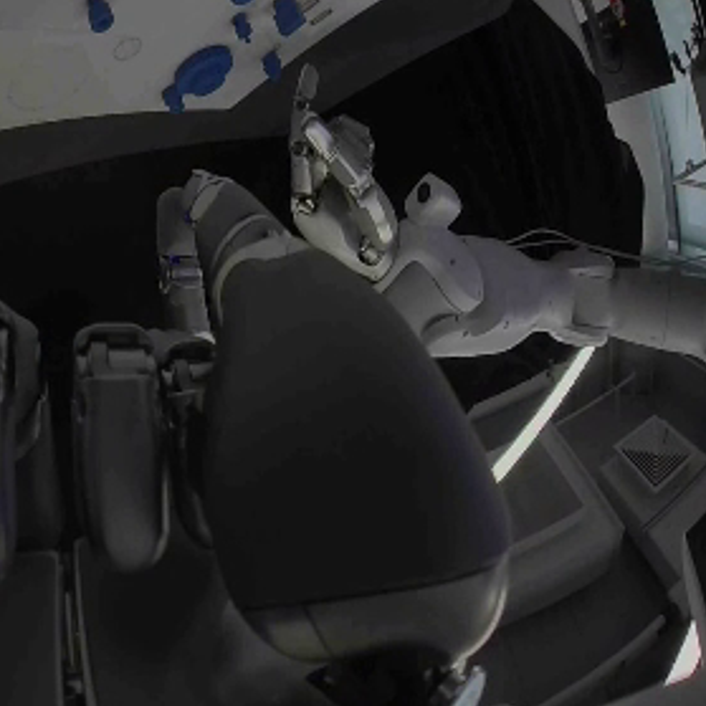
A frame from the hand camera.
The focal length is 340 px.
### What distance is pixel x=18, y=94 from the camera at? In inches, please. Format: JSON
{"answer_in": 4.7}

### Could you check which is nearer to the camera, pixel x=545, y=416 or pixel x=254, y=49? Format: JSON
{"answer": "pixel x=254, y=49"}

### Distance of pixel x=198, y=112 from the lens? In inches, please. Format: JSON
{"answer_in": 14.5}

